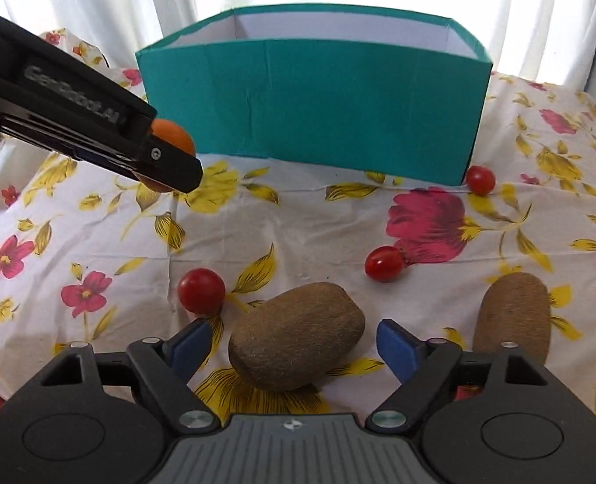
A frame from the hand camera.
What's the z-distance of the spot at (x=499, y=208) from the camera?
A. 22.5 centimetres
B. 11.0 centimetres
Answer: A. 22.5 centimetres
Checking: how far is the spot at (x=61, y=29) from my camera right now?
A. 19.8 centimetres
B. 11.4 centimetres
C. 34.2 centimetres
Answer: C. 34.2 centimetres
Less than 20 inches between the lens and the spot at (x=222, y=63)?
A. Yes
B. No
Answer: A. Yes
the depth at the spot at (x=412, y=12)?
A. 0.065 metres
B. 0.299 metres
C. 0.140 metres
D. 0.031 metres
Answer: B. 0.299 metres
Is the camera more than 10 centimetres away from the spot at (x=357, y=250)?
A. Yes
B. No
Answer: A. Yes
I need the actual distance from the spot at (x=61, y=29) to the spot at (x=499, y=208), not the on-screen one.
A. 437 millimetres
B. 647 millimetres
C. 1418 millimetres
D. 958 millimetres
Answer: B. 647 millimetres
